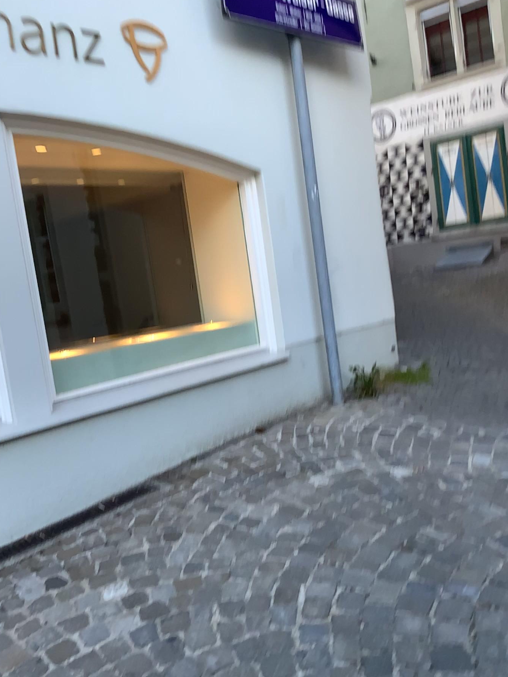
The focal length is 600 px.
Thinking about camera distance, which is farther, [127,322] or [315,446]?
[127,322]

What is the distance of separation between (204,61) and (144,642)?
9.71 feet

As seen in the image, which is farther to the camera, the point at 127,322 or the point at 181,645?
the point at 127,322

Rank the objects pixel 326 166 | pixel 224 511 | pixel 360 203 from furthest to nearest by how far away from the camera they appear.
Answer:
pixel 360 203, pixel 326 166, pixel 224 511

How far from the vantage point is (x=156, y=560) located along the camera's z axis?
2.30 m

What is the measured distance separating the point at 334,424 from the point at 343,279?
1296mm

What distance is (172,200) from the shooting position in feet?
14.3

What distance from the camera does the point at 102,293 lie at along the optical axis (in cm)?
314

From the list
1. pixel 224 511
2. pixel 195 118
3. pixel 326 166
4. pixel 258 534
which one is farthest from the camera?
pixel 326 166

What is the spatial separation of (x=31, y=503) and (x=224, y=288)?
1869 millimetres

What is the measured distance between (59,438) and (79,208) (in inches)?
63.6

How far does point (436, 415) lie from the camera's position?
3391 mm

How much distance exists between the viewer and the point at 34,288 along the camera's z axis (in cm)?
276

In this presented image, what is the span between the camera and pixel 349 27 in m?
4.07

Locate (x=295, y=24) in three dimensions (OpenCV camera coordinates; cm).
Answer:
(26, -197, 374)

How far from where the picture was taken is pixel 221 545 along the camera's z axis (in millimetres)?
2308

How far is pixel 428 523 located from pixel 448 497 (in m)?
0.23

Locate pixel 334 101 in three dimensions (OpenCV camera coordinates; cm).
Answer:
(57, -167, 422)

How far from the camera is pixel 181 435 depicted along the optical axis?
3.26 m

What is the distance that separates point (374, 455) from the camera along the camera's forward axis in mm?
2935

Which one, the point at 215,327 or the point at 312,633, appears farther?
the point at 215,327

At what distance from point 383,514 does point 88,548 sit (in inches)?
46.6

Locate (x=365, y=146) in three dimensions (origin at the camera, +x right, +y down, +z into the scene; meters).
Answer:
(0.83, -1.43, 4.47)
